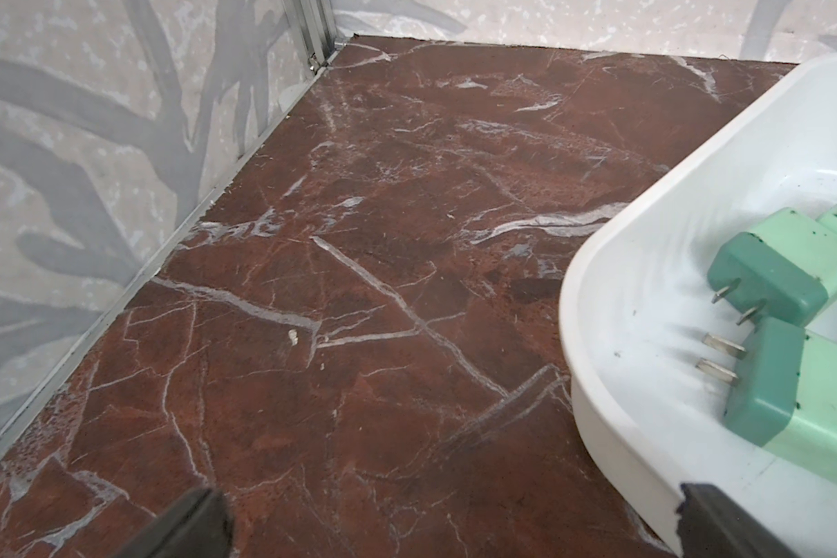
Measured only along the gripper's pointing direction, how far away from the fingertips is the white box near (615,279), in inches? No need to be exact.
about 4 in
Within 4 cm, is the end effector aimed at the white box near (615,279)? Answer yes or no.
no
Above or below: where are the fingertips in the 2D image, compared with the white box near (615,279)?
below
